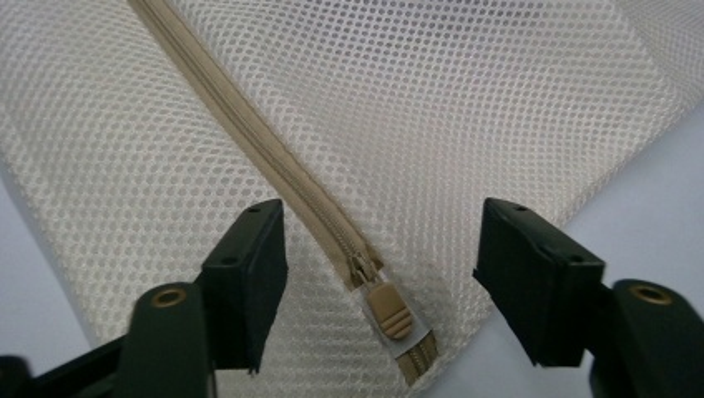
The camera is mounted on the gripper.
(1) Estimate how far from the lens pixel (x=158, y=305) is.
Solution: 63mm
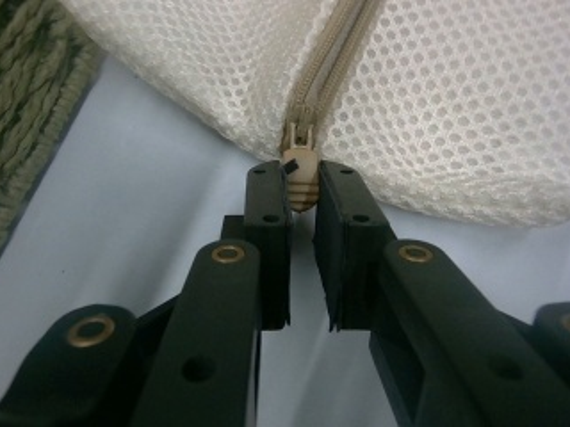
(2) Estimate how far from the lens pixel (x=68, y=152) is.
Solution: 127mm
